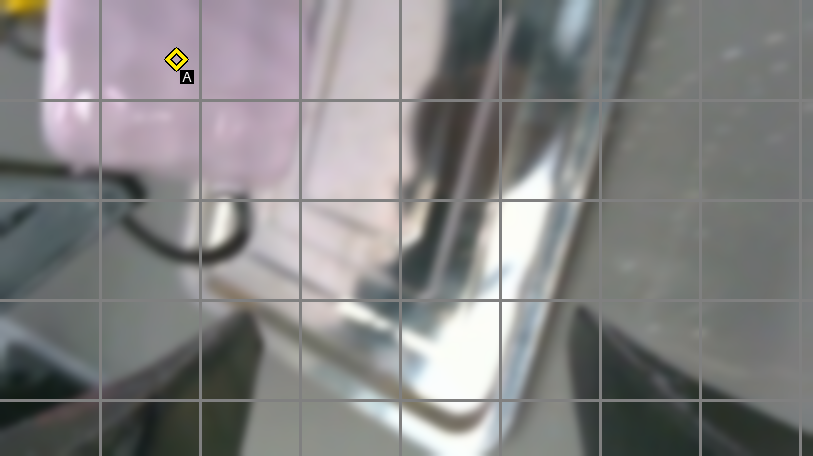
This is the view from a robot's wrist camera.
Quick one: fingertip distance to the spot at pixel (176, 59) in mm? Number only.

147

